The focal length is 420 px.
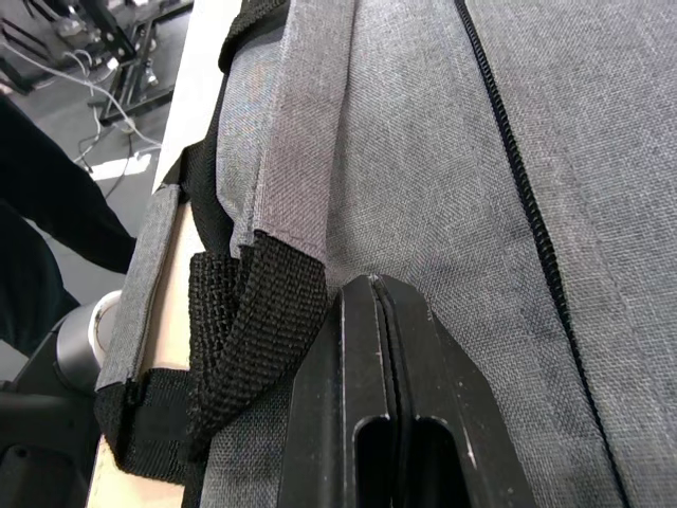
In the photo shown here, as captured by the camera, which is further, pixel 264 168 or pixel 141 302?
pixel 141 302

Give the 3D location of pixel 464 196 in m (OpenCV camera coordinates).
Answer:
(0.029, -0.013, 0.096)

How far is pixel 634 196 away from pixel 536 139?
0.02 metres

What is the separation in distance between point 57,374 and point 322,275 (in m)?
0.31

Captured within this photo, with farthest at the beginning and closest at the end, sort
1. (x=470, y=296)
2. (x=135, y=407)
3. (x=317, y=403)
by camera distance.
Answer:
(x=135, y=407) > (x=470, y=296) > (x=317, y=403)

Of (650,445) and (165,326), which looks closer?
(650,445)

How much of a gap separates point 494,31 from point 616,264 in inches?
2.71

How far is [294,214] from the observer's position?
0.09m

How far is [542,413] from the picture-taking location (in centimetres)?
7.4

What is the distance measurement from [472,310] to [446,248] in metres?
0.02

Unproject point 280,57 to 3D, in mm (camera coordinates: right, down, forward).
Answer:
(-15, -50, 108)

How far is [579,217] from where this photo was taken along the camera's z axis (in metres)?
0.08

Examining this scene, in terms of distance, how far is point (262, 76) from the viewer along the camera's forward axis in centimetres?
12.4

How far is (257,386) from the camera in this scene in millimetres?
79

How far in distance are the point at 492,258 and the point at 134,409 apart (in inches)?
4.21

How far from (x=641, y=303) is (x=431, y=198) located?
0.05 m

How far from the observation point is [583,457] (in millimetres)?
69

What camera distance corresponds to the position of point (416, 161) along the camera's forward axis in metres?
0.10

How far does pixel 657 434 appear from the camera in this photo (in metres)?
0.07

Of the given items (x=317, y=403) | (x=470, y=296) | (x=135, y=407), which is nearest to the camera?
(x=317, y=403)

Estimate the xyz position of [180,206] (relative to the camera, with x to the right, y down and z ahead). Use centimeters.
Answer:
(-6.3, -1.8, 16.6)

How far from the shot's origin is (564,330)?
0.08 meters
